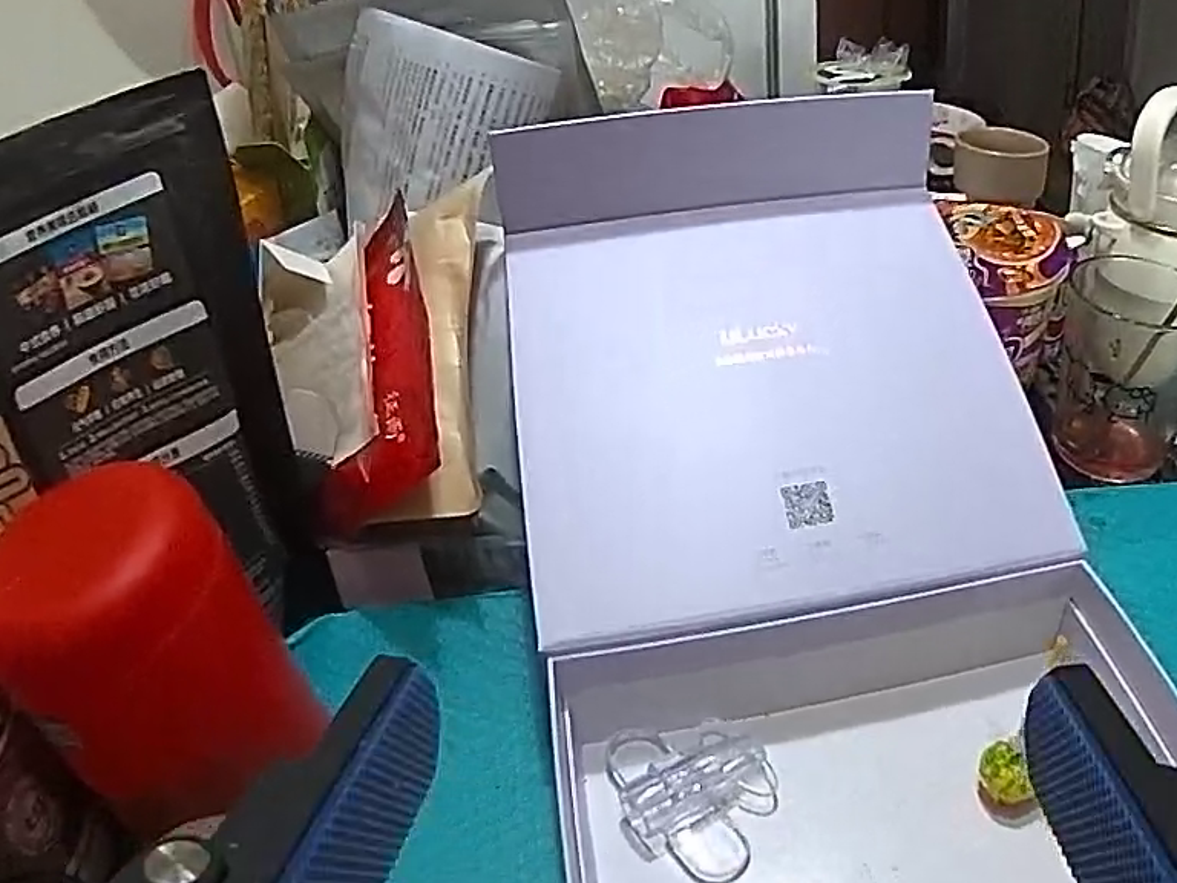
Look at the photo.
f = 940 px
The breadth of the box lid at (773, 408) is about 22.0 cm.
Of the two, the red canister at (117, 615) and the box lid at (773, 408), the one nearest the camera is the red canister.
